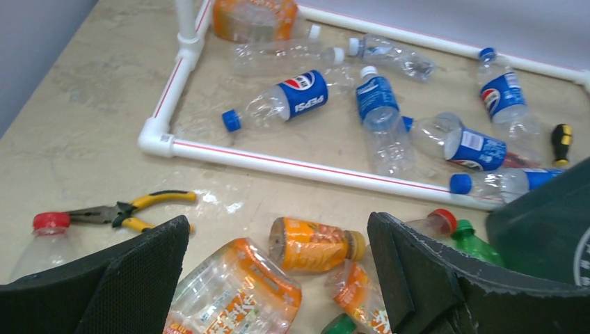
Q1. With respect to the TCP, which is closer, the red-capped bottle at pixel (49,223) or the small orange bottle at pixel (316,243)?
A1. small orange bottle

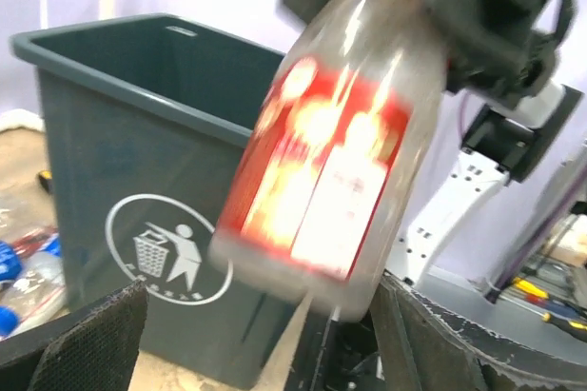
Q2. With respect to the TCP, which is closer, the bin at pixel (154,127) or the bottle at pixel (320,166)?
A2. bottle

